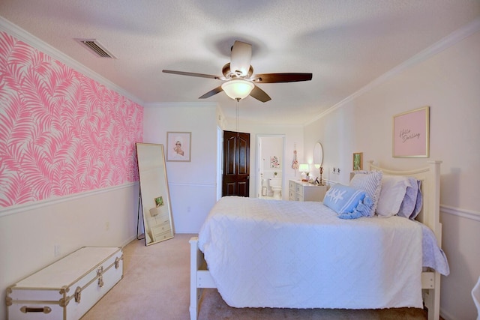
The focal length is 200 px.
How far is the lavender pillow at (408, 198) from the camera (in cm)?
184.9
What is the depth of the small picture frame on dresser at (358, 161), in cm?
299.8
